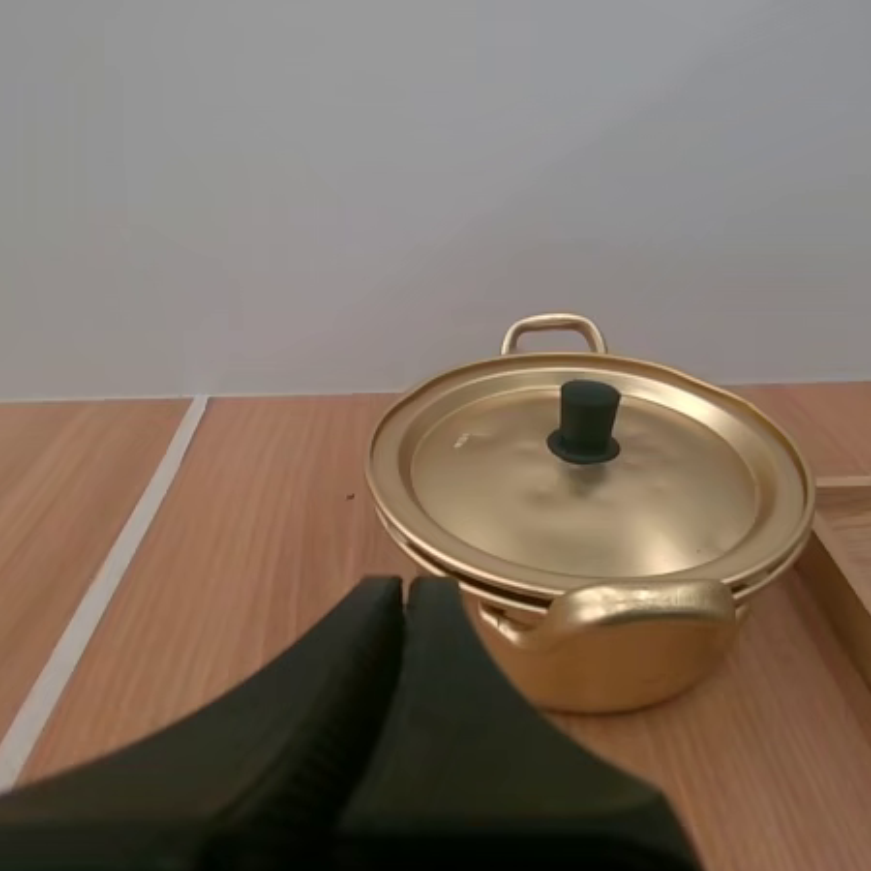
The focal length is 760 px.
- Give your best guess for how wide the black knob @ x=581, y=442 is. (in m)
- Approx. 0.020 metres
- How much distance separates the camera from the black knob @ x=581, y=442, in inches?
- Approx. 11.3 inches
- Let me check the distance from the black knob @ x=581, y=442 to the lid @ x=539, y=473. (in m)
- Approx. 0.020 metres
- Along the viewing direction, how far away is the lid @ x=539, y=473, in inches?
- Approx. 11.1 inches
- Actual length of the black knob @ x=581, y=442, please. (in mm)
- Approx. 32 millimetres
